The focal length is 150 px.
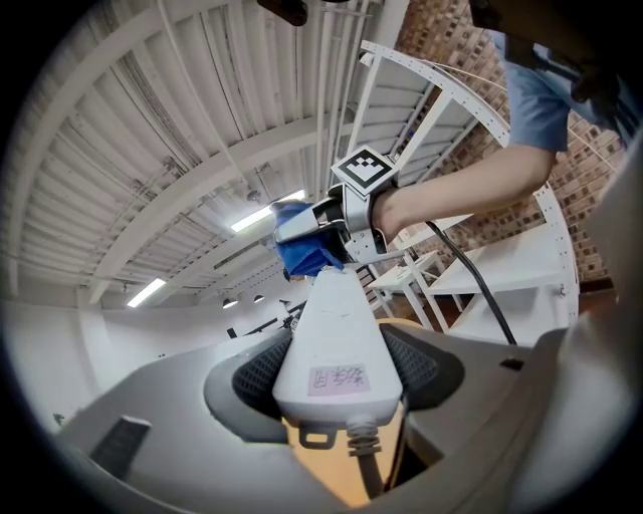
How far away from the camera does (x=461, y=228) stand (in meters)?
1.163

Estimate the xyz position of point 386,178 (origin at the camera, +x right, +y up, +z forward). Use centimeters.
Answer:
(6.4, 8.6, 15.7)

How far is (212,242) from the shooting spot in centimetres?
259.3

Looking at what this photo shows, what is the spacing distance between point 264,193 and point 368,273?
2842 millimetres

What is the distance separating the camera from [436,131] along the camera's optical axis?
533mm

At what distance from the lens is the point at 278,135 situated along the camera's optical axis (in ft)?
4.595

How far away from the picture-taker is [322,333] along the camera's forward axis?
0.087 meters

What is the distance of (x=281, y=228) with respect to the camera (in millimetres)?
203

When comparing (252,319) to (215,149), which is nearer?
(215,149)

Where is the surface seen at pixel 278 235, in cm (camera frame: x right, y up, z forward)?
(-7.2, 2.6, 20.6)

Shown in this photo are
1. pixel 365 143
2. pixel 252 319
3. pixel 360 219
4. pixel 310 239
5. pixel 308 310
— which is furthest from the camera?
pixel 252 319

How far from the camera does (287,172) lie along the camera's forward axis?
221.8 cm

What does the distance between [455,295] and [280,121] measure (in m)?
2.661

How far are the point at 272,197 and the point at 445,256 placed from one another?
279.1 centimetres

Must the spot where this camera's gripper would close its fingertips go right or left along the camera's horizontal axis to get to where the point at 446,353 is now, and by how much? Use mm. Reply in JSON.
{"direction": "right", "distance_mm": 41}

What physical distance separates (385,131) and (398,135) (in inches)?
8.46

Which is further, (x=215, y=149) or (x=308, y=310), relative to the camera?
(x=215, y=149)

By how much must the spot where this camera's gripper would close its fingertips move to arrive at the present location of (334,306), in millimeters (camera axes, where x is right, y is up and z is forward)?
(-5, 13, 1)

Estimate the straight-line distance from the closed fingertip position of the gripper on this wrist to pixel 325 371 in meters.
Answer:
0.053

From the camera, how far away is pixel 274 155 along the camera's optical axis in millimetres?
1473

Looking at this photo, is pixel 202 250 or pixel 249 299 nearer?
pixel 202 250

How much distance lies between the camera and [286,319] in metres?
2.047

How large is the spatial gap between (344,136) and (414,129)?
1.139m

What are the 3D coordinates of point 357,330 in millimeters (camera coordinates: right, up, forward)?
(17, -47, 86)

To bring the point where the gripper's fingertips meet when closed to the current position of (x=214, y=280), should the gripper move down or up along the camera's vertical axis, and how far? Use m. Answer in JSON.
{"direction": "down", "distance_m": 0.719}

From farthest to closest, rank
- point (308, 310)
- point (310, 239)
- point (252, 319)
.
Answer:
point (252, 319)
point (310, 239)
point (308, 310)

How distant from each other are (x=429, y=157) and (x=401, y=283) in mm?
1016
